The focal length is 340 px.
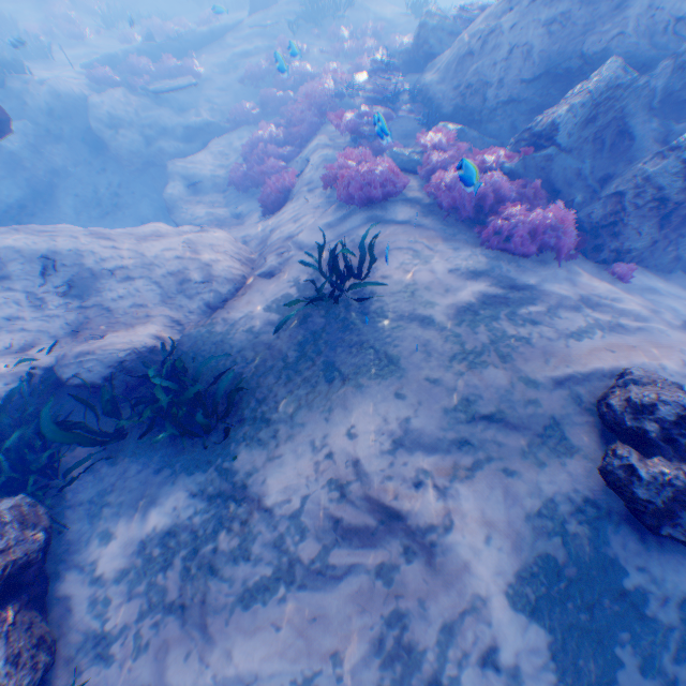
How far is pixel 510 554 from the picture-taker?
3.50 meters

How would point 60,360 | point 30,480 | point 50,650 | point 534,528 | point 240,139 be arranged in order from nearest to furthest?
1. point 534,528
2. point 50,650
3. point 30,480
4. point 60,360
5. point 240,139

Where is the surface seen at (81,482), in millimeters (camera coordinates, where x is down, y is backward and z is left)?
(2018, -4949, 3766)

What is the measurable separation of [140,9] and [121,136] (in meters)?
17.7

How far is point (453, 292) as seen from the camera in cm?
564

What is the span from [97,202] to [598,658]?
19.9m

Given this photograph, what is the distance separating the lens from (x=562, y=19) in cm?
792

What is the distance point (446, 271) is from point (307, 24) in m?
18.8

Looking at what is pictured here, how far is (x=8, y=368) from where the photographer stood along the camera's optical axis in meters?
5.75

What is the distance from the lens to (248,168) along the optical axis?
11.8m

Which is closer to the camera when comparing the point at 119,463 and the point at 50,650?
the point at 50,650

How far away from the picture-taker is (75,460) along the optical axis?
516 cm

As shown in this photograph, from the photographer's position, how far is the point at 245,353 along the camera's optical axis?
580 cm

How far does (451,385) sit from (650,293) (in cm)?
466

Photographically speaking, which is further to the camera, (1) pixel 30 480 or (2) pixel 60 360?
(2) pixel 60 360

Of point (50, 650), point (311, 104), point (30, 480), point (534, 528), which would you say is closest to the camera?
point (534, 528)

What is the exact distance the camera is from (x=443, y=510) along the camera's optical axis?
3754 mm

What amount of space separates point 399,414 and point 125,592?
3.95 meters

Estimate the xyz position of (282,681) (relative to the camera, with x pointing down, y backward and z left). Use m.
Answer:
(3.45, -3.49, 0.62)

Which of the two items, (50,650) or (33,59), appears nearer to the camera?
(50,650)

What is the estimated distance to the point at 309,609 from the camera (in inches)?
145

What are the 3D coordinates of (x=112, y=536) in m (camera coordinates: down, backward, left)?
(2.54, -4.50, 3.03)

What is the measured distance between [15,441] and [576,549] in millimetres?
7444
